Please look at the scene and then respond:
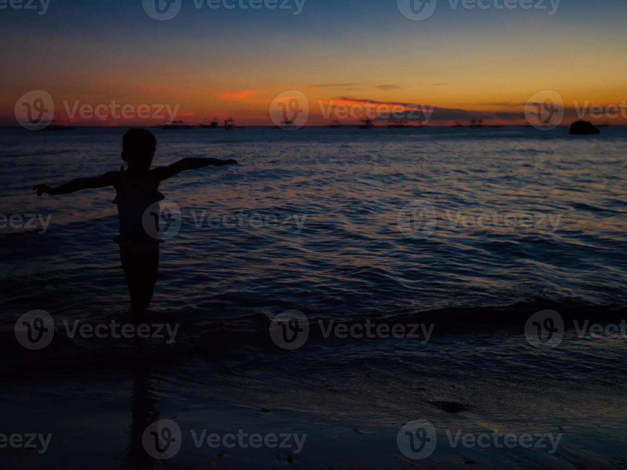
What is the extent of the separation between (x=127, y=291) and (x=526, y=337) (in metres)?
6.10

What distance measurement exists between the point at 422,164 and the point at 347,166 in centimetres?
650

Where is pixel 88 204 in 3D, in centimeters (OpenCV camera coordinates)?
(-763, -104, 1661)

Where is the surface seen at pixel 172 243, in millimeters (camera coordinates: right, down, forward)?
(-3386, 213, 11705)

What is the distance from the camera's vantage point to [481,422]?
416 centimetres

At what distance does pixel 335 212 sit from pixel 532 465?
1266cm

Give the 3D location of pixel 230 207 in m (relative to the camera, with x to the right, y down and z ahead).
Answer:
(-2.93, -0.96, 17.18)

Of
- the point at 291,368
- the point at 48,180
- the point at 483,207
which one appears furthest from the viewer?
the point at 48,180

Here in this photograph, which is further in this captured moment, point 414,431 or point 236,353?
point 236,353

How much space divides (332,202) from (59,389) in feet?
45.3

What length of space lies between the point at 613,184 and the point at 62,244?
23.0m

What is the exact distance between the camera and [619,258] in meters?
10.0

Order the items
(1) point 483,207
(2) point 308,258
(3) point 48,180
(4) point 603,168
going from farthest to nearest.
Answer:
(4) point 603,168, (3) point 48,180, (1) point 483,207, (2) point 308,258

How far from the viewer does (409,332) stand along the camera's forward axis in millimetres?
6497

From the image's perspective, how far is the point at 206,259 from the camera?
1015 centimetres

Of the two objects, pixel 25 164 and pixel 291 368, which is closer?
pixel 291 368

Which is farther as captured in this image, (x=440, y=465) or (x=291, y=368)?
(x=291, y=368)

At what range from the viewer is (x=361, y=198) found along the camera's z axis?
18921 millimetres

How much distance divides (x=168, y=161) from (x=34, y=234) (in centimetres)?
2735

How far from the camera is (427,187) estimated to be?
22.7 m

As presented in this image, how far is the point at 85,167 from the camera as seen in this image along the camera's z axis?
3198 centimetres

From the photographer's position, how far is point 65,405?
14.5 feet

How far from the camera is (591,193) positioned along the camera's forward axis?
1995cm
